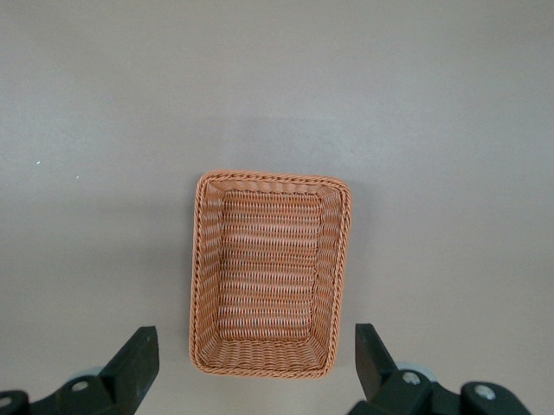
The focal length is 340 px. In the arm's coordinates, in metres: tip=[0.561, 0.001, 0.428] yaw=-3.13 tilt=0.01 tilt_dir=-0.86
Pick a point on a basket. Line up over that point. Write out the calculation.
Basket: at (272, 231)
Spot straight below the gripper: (272, 217)
Gap right in the image ≈ -0.001 m
Gap up in the image ≈ -0.025 m
Image right, in the arm's axes = (cos(yaw), sin(yaw)) = (cos(-3.13), sin(-3.13)) = (-1.000, -0.012)
Image up, in the arm's axes = (-sin(yaw), cos(yaw)) = (0.012, -1.000)
Move = gap right * image right + gap up * image up = -0.001 * (-1.000, -0.012) + (-0.025) * (0.012, -1.000) = (0.001, 0.025) m
New position = tip + move = (0.561, 0.001) + (0.001, 0.025) = (0.562, 0.026) m
Distance to move = sqrt(0.001^2 + 0.025^2) = 0.025 m
Lined up before moving (within 0.02 m)? 0.025 >= 0.02, so no
